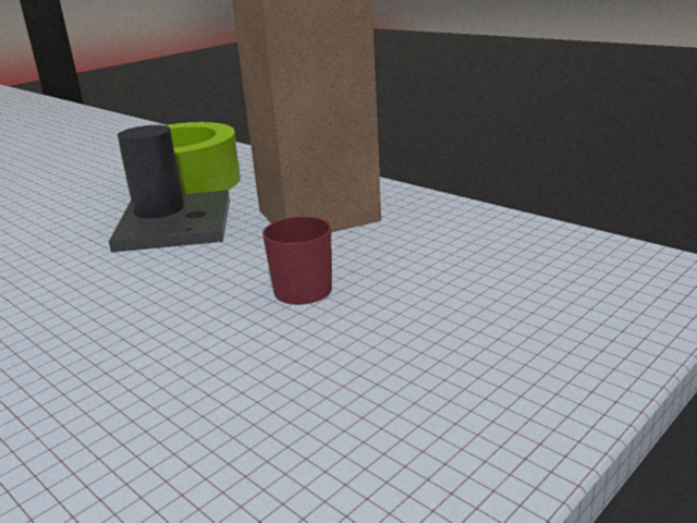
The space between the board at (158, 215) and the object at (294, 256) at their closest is 94 mm.
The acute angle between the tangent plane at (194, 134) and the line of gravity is 0°.
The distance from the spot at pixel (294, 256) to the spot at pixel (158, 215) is 198 mm.
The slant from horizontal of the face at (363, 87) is 90°.
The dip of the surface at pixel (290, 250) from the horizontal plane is 89°.
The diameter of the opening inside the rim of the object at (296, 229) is 43 mm.
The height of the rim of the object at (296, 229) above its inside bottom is 43 mm.
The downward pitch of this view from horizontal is 26°.
